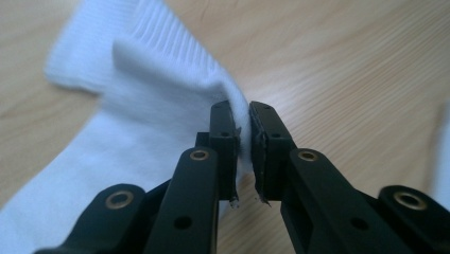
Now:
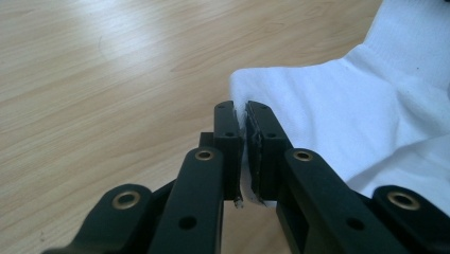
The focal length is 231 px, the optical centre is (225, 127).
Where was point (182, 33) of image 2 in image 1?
[42, 27]
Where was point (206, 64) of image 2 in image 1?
[76, 97]
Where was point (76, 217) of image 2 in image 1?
out of view
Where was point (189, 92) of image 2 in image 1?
[29, 168]
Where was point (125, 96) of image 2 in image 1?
out of view
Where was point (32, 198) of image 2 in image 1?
out of view
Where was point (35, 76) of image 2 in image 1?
out of view
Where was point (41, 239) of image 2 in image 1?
out of view
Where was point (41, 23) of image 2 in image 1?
out of view
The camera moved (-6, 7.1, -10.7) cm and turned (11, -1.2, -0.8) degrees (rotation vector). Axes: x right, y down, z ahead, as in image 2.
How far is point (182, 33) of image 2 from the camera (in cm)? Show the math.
In image 1: (42, 27)
Lens distortion: small
Corrected for the turn = (42, 27) rotated by (-11, 1.2, 0.8) degrees = (61, 75)
Parallax in x = 61 - 182 = -121 px
Pixels from centre = 61 - 225 = -164 px
Depth = (focal length · move right - pixels from centre · move ahead) / parallax = (231 · (-6) - (-164) · (-10.7)) / (-121) = (-1386 - 1754.8) / (-121) = -3140.8 / (-121) = 26.0 cm
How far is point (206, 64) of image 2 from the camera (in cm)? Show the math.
In image 1: (76, 97)
Lens distortion: small
Corrected for the turn = (76, 97) rotated by (-11, 1.2, 0.8) degrees = (84, 140)
Parallax in x = 84 - 206 = -122 px
Pixels from centre = 84 - 225 = -141 px
Depth = (focal length · move right - pixels from centre · move ahead) / parallax = (231 · (-6) - (-141) · (-10.7)) / (-122) = (-1386 - 1508.7) / (-122) = -2894.7 / (-122) = 23.7 cm
